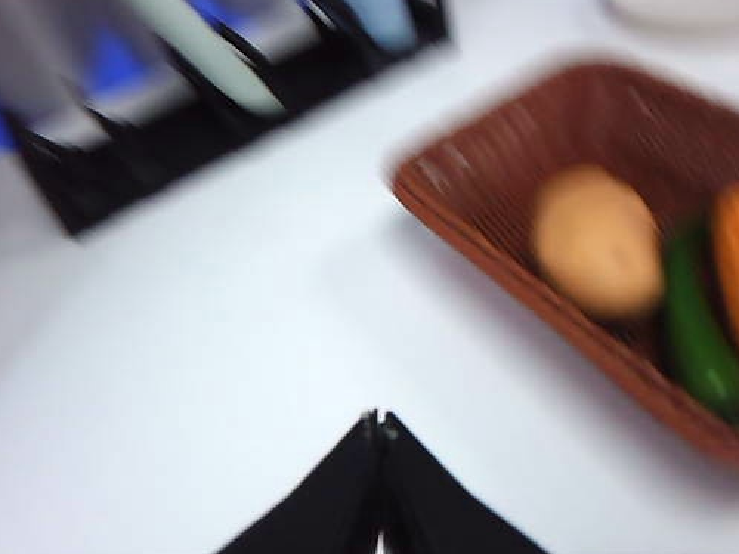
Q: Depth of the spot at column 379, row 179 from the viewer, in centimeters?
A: Somewhere near 55.3 centimeters.
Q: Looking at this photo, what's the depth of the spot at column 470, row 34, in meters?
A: About 0.692 meters.
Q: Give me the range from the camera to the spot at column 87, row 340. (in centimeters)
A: The camera is 48.8 centimeters from the spot at column 87, row 340.
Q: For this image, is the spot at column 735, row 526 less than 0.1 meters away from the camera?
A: No
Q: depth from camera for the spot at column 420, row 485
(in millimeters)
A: The spot at column 420, row 485 sits about 97 millimeters away.
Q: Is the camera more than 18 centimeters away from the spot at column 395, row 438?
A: No
